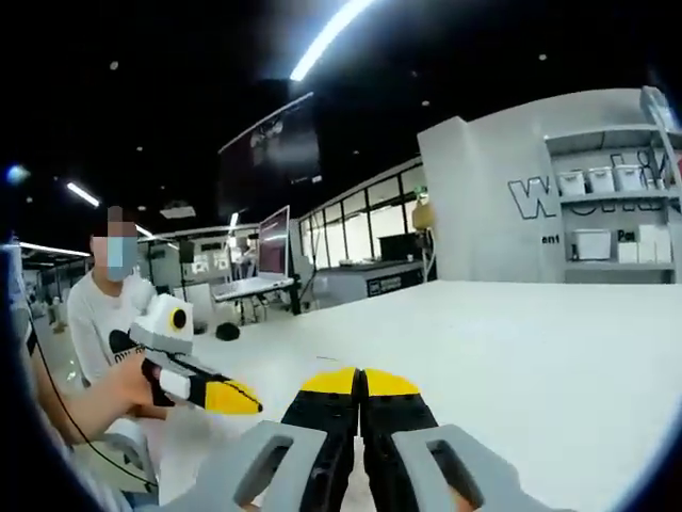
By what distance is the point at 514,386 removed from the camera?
0.219 meters

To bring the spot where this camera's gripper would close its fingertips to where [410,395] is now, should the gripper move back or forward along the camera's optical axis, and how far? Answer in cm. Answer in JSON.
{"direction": "back", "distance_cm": 4.7}

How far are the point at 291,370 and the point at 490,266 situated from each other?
1210 millimetres

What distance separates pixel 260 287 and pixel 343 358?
15.26 inches

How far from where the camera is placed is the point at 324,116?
8.148ft

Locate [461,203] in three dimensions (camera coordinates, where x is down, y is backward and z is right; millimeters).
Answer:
(-754, -2422, 1301)

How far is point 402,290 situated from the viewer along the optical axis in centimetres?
104.5

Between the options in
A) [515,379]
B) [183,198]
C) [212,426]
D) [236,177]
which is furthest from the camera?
[183,198]

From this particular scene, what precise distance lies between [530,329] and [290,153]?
843 mm

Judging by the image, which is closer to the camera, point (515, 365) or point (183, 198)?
point (515, 365)

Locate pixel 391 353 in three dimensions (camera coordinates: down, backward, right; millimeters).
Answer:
(170, -411, 74)

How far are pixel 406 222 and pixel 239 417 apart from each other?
3901mm

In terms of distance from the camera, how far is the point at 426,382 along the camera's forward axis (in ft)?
0.960

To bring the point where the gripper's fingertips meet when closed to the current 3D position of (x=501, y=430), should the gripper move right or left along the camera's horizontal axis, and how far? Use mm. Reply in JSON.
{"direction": "right", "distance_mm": 147}

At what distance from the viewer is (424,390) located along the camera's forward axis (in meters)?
0.271

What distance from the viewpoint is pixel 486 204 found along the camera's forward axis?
224.2 cm

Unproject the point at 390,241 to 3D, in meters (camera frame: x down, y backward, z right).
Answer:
(-0.419, -3.858, 0.637)

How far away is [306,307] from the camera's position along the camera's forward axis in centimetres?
275.4

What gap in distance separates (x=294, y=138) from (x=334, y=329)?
620 mm

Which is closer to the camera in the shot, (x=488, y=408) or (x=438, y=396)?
(x=488, y=408)

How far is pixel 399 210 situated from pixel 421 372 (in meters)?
3.880

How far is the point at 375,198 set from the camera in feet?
14.345

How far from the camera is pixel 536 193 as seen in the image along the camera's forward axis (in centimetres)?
178.7

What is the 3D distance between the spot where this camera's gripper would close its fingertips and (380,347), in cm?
34.2

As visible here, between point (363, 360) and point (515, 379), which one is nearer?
point (515, 379)

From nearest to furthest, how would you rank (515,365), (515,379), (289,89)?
(515,379) < (515,365) < (289,89)

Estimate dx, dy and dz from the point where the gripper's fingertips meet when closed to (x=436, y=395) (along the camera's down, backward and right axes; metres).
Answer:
(0.120, -0.128, 0.101)
